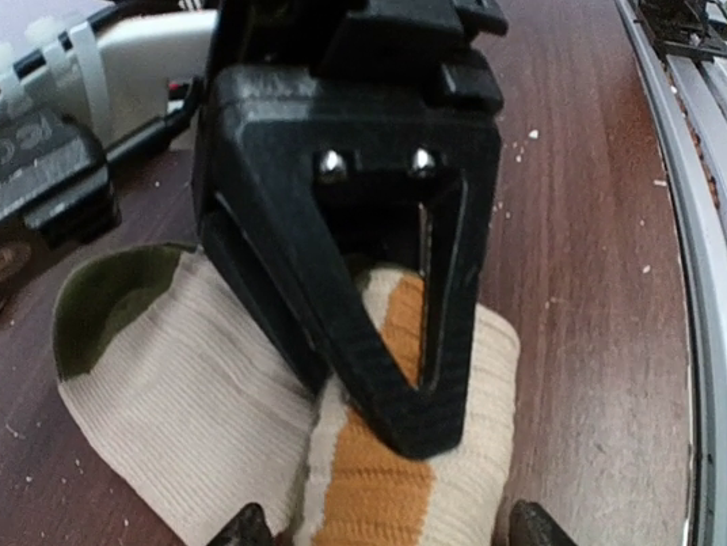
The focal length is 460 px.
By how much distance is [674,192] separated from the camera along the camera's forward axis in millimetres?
172

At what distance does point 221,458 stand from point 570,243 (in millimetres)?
144

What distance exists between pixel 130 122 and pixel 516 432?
13.0cm

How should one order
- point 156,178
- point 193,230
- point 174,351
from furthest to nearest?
point 156,178 → point 193,230 → point 174,351

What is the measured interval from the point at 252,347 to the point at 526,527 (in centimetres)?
10.4

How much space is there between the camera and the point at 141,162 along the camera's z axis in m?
0.099

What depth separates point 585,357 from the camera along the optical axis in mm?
128

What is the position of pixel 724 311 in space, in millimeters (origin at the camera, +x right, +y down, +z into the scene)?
(127, 12, 126)

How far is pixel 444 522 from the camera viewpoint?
7.6 cm

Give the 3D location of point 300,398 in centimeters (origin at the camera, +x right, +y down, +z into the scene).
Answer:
(-1.9, 3.8, 13.5)

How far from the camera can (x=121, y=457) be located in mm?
132

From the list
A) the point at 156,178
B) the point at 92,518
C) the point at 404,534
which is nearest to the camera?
the point at 404,534

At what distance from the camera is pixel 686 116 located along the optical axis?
8.45 inches

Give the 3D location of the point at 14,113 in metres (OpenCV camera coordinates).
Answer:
(-0.073, -0.034, 0.073)

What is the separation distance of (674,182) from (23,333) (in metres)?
0.331

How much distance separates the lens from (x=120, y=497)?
12.5 centimetres

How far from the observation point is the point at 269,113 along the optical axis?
80mm

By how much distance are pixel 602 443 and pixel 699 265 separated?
0.285 ft

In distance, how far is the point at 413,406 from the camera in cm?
8.6

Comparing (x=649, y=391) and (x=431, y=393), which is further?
(x=649, y=391)

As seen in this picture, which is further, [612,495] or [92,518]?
[92,518]

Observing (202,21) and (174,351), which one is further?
(174,351)

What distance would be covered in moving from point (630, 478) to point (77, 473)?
0.181m
